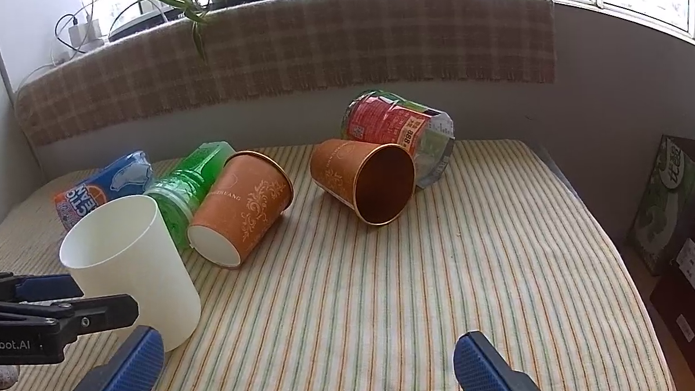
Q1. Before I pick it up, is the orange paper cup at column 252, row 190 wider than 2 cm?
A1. Yes

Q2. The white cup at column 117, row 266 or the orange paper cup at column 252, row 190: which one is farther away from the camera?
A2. The orange paper cup is further away.

